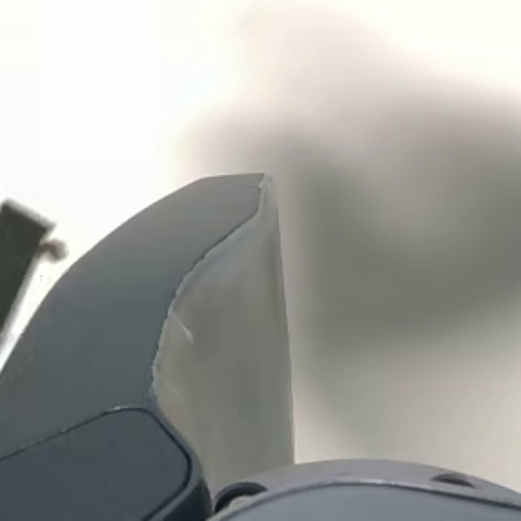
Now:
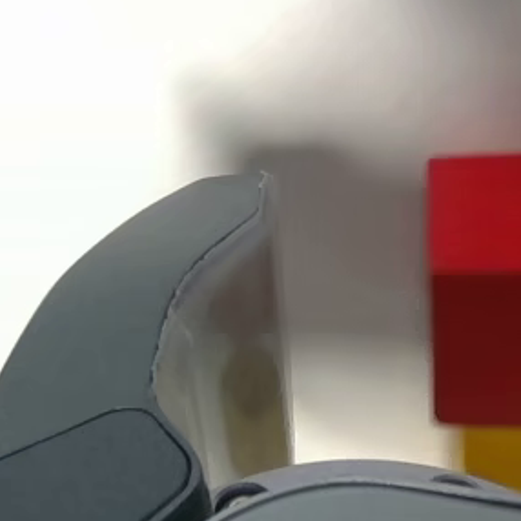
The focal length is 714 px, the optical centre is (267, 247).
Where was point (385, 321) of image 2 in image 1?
out of view
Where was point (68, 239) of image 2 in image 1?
out of view
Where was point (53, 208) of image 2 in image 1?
out of view
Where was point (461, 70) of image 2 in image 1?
out of view
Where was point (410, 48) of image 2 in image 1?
out of view
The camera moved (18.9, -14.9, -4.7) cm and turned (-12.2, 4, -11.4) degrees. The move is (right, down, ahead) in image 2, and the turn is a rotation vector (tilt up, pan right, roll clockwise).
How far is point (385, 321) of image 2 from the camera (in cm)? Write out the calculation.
In image 1: out of view, so can't triangulate
Estimated depth ≈ 18.1 cm
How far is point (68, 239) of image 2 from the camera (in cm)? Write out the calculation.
In image 1: out of view, so can't triangulate
Estimated depth ≈ 18.2 cm
